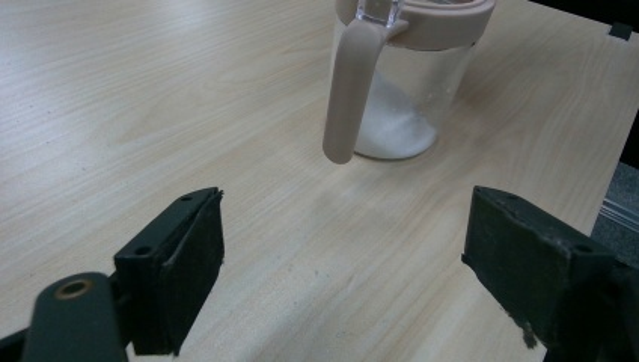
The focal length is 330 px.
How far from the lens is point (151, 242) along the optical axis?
2.62 inches

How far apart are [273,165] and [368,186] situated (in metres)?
0.059

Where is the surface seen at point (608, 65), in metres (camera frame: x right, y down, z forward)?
(0.292, -0.117, 0.329)

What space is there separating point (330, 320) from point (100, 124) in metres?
0.192

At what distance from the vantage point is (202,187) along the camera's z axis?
0.611 ft

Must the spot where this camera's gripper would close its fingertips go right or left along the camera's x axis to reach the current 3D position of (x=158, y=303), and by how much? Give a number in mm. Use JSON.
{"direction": "left", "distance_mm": 41}

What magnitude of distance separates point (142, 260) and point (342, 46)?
112 millimetres

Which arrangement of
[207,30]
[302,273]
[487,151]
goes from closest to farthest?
1. [302,273]
2. [487,151]
3. [207,30]

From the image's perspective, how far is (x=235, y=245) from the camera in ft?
0.536

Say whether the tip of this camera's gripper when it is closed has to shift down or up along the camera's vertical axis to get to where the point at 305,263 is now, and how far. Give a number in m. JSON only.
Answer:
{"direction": "down", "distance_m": 0.032}

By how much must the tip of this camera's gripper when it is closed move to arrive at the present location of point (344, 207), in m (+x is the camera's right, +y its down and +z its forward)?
(0.004, 0.007, 0.071)

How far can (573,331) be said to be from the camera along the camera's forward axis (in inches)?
2.59

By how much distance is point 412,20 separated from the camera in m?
0.142

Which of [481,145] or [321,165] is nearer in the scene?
[321,165]

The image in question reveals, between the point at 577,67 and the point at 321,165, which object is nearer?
the point at 321,165

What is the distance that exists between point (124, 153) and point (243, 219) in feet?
0.296

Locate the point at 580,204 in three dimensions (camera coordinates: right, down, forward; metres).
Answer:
(0.161, 0.014, 0.200)

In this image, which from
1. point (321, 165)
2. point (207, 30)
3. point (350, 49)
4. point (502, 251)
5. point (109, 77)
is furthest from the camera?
point (207, 30)

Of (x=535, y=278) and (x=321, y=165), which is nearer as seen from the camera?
(x=535, y=278)

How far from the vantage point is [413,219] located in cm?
18.3

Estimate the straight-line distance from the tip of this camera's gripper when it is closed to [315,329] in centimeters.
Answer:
6.3

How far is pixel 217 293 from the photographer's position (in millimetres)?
147

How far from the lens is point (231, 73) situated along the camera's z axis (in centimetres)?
26.7

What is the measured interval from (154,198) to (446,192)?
6.65 inches

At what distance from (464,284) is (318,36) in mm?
265

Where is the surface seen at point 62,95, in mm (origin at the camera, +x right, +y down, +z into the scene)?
(-182, -61, 230)

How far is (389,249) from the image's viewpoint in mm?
169
